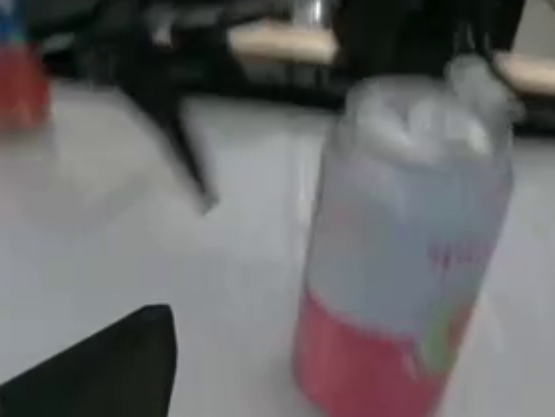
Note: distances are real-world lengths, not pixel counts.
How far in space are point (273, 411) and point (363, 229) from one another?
101 mm

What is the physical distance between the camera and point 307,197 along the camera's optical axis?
1.300ft

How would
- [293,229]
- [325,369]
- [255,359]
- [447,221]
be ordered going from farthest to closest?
[293,229] > [255,359] > [325,369] > [447,221]

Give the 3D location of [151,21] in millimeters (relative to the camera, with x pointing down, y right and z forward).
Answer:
(-67, -45, 243)

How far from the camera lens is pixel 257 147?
44.5 centimetres

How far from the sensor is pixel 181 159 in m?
0.272

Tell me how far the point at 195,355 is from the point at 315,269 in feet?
0.283

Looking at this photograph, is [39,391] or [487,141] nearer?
[39,391]

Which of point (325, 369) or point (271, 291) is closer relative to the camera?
point (325, 369)

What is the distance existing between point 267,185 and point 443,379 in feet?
0.633

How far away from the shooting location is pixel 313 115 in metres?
0.490

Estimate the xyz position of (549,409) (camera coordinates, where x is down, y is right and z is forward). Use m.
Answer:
(0.087, 0.117, 0.268)

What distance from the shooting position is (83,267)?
327mm

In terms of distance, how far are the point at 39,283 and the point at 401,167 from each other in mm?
200

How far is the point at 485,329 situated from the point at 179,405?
5.87 inches

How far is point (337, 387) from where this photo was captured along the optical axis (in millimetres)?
242

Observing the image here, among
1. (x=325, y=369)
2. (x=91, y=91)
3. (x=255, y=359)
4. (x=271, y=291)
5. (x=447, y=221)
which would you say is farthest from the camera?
(x=91, y=91)

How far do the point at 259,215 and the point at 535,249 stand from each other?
0.162 metres

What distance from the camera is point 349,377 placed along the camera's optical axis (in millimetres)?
235

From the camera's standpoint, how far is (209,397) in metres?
0.264

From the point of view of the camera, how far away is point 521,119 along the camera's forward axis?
1.600 feet

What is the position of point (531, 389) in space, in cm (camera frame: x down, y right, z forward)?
(8.0, 11.2, 27.7)

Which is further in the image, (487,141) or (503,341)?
(503,341)
